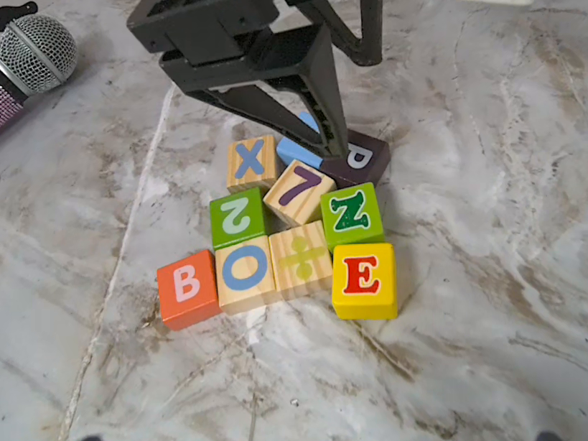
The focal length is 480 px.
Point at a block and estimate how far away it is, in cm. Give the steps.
Location: (365, 264)
Endpoints: (331, 283), (395, 280)
Apparent size = √((395 − 331)² + (283 − 280)²) = 64 px
Actual size ≈ 2.9 cm
Depth = focal length × actual size / apparent size = 480 × 2.9 / 64 = 21.8 cm
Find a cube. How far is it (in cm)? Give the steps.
Location: (236, 213)
Endpoints: (211, 225), (263, 210)
Apparent size = √((263 − 211)² + (225 − 210)²) = 54 px
Actual size ≈ 2.9 cm
Depth = focal length × actual size / apparent size = 480 × 2.9 / 54 = 25.8 cm
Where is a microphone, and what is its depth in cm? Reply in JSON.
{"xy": [30, 60], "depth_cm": 34.1}
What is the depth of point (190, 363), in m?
0.240
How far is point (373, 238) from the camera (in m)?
0.234
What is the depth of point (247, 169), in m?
0.276
